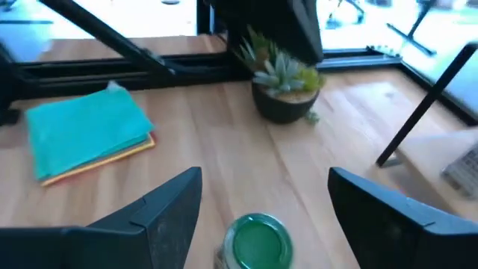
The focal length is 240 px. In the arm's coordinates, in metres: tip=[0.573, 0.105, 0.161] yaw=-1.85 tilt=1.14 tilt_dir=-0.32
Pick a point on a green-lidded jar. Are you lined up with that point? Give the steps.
Green-lidded jar: pixel (260, 240)
Spot straight below the gripper: (250, 234)
Error right in the picture ≈ 0.006 m
Error up in the picture ≈ -0.003 m
Picture right, in the arm's axes = (cos(yaw), sin(yaw)) = (cos(-1.85), sin(-1.85)) = (-0.276, -0.961)
Picture up, in the arm's axes = (-sin(yaw), cos(yaw)) = (0.961, -0.276)
Move = error right × picture right + error up × picture up = 0.006 × (-0.276, -0.961) + (-0.003) × (0.961, -0.276) = (-0.005, -0.005) m
Target = tip + move = (0.573, 0.105) + (-0.005, -0.005) = (0.568, 0.100) m
Length of the move = √((-0.005)² + (-0.005)²) = 0.007 m
Lined up (within 0.02 m)? 0.007 < 0.02, so yes
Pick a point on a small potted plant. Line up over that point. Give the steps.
Small potted plant: pixel (282, 85)
Spot straight below the gripper: (250, 234)
Error right in the picture ≈ 0.053 m
Error up in the picture ≈ 0.216 m
Picture right, in the arm's axes = (cos(yaw), sin(yaw)) = (cos(-1.85), sin(-1.85)) = (-0.276, -0.961)
Picture up, in the arm's axes = (-sin(yaw), cos(yaw)) = (0.961, -0.276)
Move = error right × picture right + error up × picture up = 0.053 × (-0.276, -0.961) + 0.216 × (0.961, -0.276) = (0.193, -0.111) m
Target = tip + move = (0.573, 0.105) + (0.193, -0.111) = (0.766, -0.006) m
Length of the move = √(0.193² + (-0.111)²) = 0.223 m
Already lined up (within 0.02 m)? 0.223 ≥ 0.02, so no
